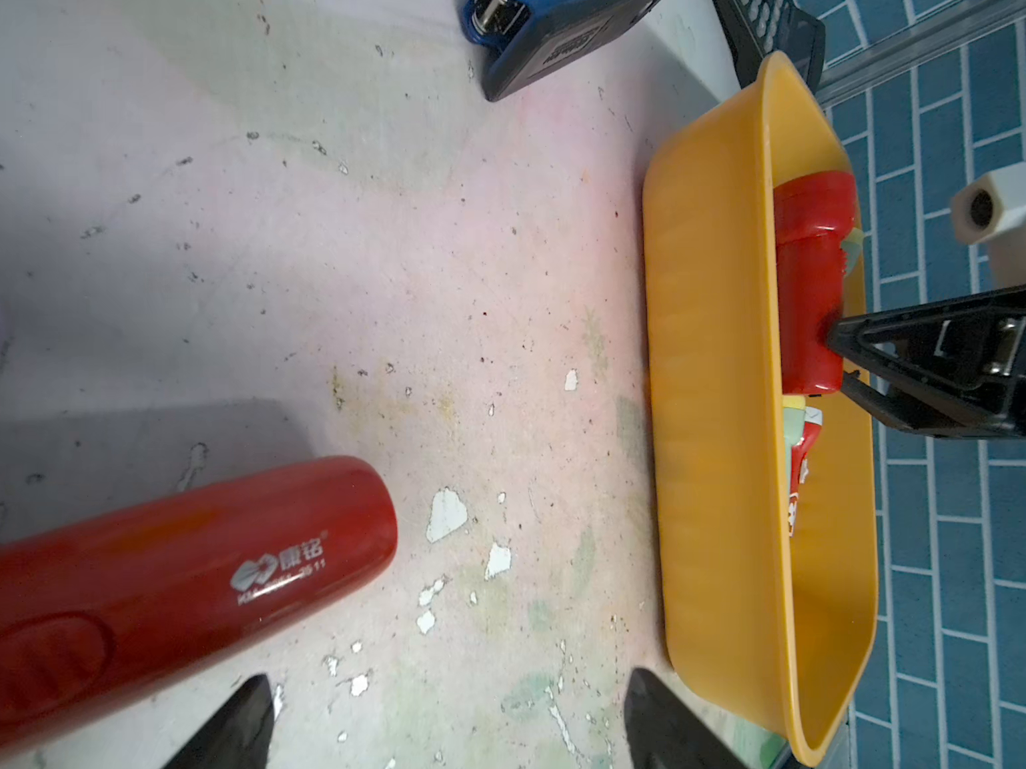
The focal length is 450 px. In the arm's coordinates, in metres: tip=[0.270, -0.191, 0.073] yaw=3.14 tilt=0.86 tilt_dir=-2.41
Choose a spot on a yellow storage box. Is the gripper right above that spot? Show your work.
Yellow storage box: pixel (768, 598)
Going straight down, the gripper lands at: (322, 604)
Offset right in the picture ≈ 0.199 m
Offset up in the picture ≈ -0.023 m
Picture right, in the arm's axes = (cos(yaw), sin(yaw)) = (cos(3.14), sin(3.14)) = (-1.000, 0.002)
Picture up, in the arm's axes = (-sin(yaw), cos(yaw)) = (-0.002, -1.000)
Move = offset right × picture right + offset up × picture up = 0.199 × (-1.000, 0.002) + (-0.023) × (-0.002, -1.000) = (-0.199, 0.023) m
Goal = tip + move = (0.270, -0.191) + (-0.199, 0.023) = (0.071, -0.168) m
Distance to move = √((-0.199)² + 0.023²) = 0.200 m
Lined up (within 0.02 m)? 0.200 ≥ 0.02, so no
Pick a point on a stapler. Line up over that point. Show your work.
Stapler: pixel (541, 29)
Going straight down, the gripper lands at: (322, 604)
Offset right in the picture ≈ 0.068 m
Offset up in the picture ≈ 0.192 m
Picture right, in the arm's axes = (cos(yaw), sin(yaw)) = (cos(3.14), sin(3.14)) = (-1.000, 0.002)
Picture up, in the arm's axes = (-sin(yaw), cos(yaw)) = (-0.002, -1.000)
Move = offset right × picture right + offset up × picture up = 0.068 × (-1.000, 0.002) + 0.192 × (-0.002, -1.000) = (-0.068, -0.192) m
Goal = tip + move = (0.270, -0.191) + (-0.068, -0.192) = (0.202, -0.383) m
Distance to move = √((-0.068)² + (-0.192)²) = 0.204 m
Lined up before moving (within 0.02 m)? 0.204 ≥ 0.02, so no
